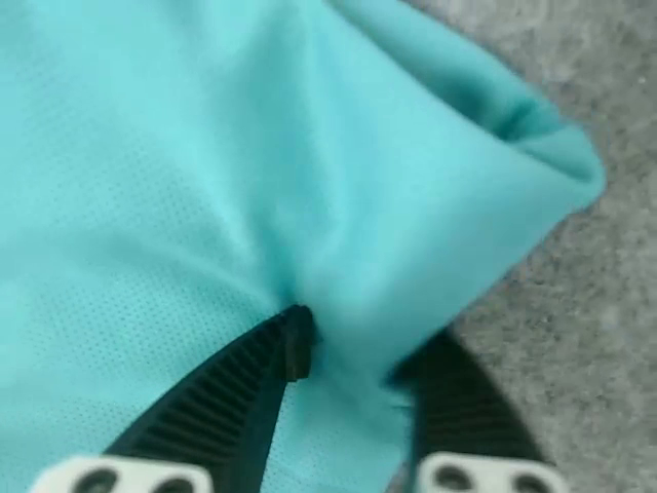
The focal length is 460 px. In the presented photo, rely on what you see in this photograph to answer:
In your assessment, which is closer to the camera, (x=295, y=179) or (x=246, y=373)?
(x=246, y=373)

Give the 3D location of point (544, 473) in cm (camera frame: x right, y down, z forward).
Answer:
(3.4, 3.7, 7.6)

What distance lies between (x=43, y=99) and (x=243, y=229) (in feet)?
0.19

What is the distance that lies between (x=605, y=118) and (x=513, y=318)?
0.05m

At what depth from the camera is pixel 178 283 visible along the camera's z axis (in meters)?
0.13

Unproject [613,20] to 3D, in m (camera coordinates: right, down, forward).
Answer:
(0.056, -0.046, 0.093)

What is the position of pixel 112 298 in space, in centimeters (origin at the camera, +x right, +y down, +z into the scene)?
(-6.2, 1.4, 12.7)

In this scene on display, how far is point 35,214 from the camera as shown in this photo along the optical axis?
0.12 meters

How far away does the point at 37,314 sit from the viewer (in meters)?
0.13

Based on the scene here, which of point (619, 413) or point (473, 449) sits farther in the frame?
point (619, 413)

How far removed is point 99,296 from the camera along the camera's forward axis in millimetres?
127

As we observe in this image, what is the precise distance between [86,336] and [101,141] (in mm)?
54

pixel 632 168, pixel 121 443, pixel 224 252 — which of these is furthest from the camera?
pixel 224 252

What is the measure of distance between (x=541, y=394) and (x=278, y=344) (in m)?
0.07

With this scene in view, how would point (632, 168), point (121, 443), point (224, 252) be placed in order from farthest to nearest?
point (224, 252) → point (632, 168) → point (121, 443)

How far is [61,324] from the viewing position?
0.13 meters

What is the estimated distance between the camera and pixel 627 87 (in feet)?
0.32

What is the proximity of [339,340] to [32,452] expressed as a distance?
3.81 inches

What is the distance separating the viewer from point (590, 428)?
0.418 feet

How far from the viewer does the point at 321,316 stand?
12.4 cm

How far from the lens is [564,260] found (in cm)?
11.1

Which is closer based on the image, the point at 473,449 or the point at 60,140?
the point at 473,449
